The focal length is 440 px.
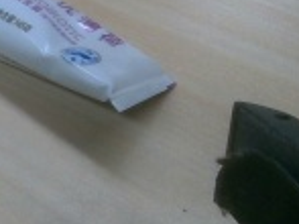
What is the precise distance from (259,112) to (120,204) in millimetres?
63

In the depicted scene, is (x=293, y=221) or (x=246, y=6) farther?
(x=246, y=6)

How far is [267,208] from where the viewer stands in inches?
3.49

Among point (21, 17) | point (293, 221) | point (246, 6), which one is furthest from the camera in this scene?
point (246, 6)

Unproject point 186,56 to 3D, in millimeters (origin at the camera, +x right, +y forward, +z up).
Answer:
(13, 177, 22)

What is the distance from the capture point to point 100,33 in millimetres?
155

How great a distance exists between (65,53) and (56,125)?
29 millimetres

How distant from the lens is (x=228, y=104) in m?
0.168

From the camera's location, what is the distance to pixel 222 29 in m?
0.187

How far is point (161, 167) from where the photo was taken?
0.151m

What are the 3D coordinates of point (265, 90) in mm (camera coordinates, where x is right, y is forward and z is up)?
(40, 173, 8)

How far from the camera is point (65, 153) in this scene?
14.9 centimetres

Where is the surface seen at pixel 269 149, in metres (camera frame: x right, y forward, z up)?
(0.021, 0.089, -0.007)

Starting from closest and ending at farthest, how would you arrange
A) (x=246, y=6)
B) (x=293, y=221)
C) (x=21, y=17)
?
(x=293, y=221), (x=21, y=17), (x=246, y=6)

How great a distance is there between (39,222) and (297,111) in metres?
0.097

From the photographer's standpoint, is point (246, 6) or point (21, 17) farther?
point (246, 6)

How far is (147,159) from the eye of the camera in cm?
15.2

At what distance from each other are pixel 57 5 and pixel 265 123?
93 millimetres

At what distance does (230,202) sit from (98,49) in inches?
2.72

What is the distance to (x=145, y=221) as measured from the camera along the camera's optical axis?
140 millimetres

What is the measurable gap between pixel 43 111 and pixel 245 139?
8.3 cm

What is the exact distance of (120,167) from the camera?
0.149 meters

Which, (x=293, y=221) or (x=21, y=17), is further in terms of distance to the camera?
(x=21, y=17)
